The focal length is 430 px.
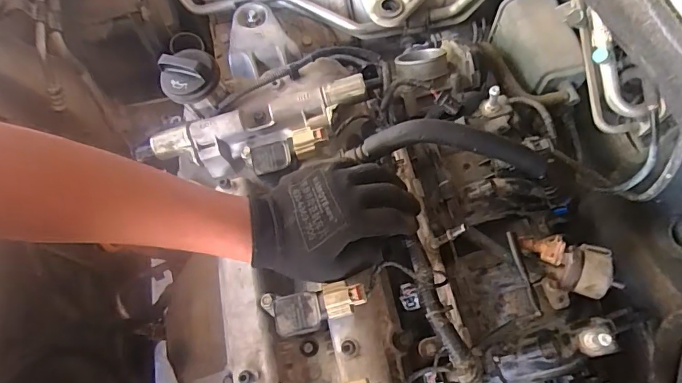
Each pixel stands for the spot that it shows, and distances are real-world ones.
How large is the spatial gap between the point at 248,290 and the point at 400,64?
0.332 metres

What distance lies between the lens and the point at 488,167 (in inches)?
19.27

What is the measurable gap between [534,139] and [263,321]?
0.336m

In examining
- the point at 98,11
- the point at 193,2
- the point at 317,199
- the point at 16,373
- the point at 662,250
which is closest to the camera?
the point at 317,199

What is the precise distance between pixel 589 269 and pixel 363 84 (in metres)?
0.273

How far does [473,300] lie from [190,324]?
13.67 inches

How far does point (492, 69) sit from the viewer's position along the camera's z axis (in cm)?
56.8

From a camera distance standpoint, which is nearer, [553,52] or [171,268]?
[553,52]

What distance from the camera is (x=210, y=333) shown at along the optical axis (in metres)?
0.539

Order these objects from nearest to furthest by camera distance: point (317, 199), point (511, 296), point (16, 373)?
point (317, 199) < point (511, 296) < point (16, 373)

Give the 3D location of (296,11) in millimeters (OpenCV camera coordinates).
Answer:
(-71, -290, 700)

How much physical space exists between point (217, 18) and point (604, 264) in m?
0.645

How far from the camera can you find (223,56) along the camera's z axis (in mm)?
703

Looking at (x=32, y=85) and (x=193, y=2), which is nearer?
(x=32, y=85)

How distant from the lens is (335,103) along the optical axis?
1.501 feet

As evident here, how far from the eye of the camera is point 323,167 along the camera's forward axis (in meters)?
0.392

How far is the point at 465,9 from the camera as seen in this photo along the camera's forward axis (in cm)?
64.7

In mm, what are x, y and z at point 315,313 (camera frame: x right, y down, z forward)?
(-23, 108, 384)

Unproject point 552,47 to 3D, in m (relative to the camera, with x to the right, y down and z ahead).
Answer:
(0.266, -0.182, 0.546)

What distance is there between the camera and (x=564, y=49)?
1.776 feet

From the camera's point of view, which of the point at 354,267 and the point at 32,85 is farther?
the point at 32,85

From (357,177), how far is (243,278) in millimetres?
152

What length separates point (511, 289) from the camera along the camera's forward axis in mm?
434
